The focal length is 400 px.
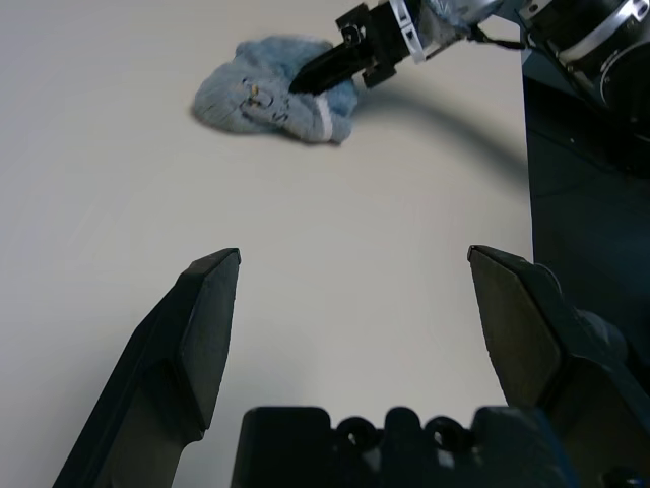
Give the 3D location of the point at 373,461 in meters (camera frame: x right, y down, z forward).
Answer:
(0.007, 0.029, 0.055)

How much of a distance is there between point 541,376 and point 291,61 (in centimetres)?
38.9

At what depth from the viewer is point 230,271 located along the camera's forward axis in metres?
0.11

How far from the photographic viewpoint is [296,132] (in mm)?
391

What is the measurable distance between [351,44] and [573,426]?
372 mm

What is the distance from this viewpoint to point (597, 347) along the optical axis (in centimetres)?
7.6

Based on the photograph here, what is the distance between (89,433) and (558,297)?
0.311ft

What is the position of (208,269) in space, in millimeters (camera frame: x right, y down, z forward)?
(-28, 6, 97)

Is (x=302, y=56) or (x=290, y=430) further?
(x=302, y=56)

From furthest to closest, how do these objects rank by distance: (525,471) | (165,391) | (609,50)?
(609,50) → (165,391) → (525,471)

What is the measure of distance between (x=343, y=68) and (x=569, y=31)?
192mm

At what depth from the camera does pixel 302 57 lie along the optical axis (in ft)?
1.32

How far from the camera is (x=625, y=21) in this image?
31.1 centimetres

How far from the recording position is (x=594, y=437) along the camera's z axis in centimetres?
7.2

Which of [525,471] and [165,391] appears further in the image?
[165,391]

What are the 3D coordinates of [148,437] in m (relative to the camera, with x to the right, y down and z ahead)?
(-0.030, 0.033, 0.068)

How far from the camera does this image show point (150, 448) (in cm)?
6.9

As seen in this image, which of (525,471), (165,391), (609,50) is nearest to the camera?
(525,471)

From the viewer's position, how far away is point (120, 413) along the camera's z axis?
0.204ft

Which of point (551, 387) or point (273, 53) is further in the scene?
point (273, 53)

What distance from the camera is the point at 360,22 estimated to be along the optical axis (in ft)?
1.20
